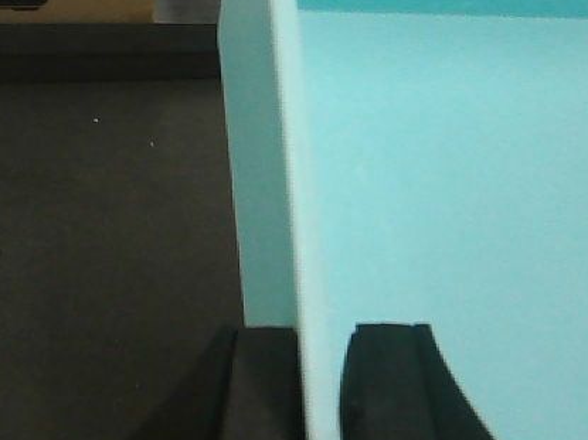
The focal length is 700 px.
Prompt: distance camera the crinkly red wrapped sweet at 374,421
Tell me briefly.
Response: There isn't a crinkly red wrapped sweet in this view.

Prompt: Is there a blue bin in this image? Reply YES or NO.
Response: YES

